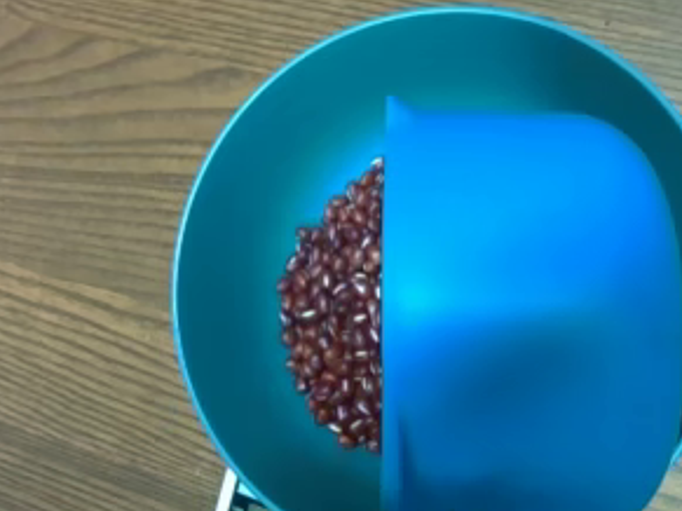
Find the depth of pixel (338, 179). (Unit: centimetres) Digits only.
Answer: 29.1
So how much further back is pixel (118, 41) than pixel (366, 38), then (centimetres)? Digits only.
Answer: 14.6
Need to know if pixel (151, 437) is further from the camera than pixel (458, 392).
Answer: yes
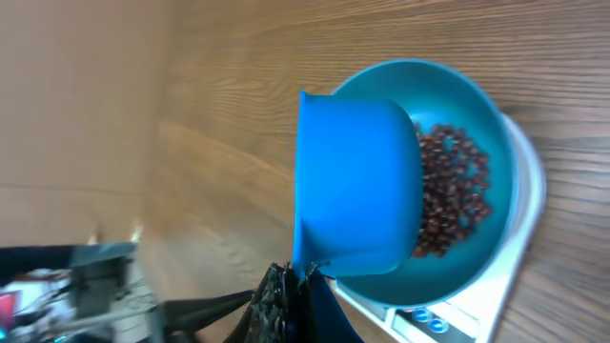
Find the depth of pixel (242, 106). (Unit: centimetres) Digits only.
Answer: 55.0
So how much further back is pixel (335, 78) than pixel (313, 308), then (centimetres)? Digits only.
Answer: 32.5
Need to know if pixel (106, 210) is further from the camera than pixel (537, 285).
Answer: yes
